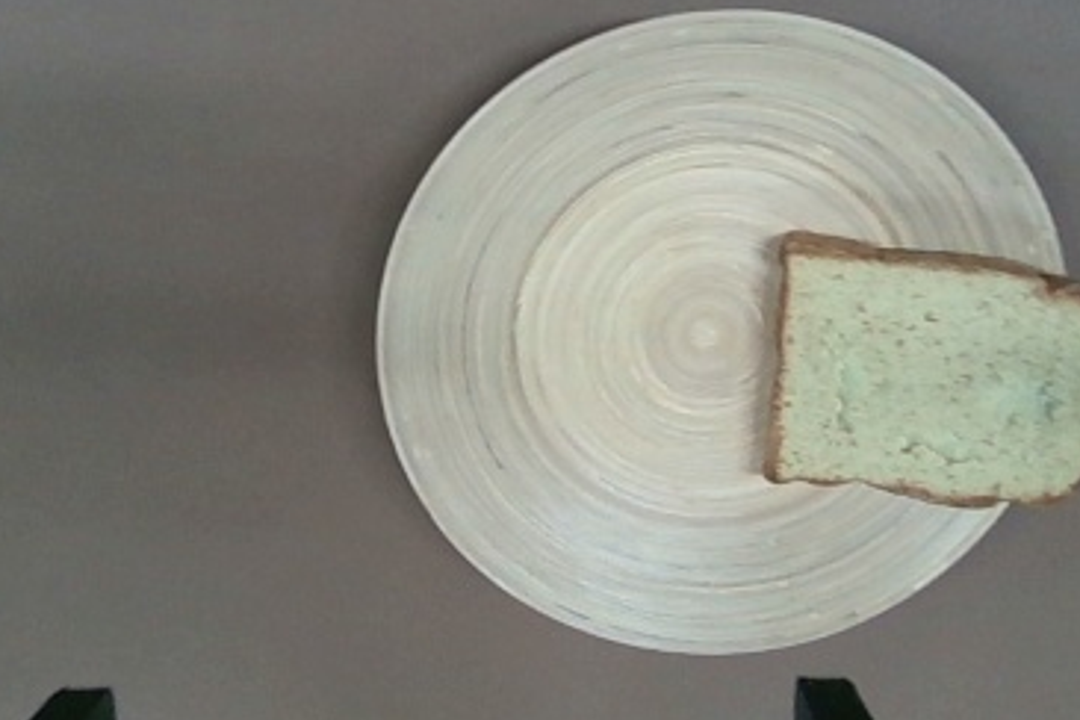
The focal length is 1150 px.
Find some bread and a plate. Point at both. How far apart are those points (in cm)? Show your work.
Bread: at (948, 379), depth ~ 49.2 cm
Plate: at (573, 340), depth ~ 53.3 cm
Difference in the image plane ~ 16.1 cm
Depth difference = 53.3 - 49.2 = 4.1 cm
Total distance = sqrt(difference in the image plane**2 + depth difference**2) = sqrt(16.1**2 + 4.1**2) = 16.6 cm
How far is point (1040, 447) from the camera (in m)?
0.487
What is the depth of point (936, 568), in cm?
52.8
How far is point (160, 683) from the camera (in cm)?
60.4
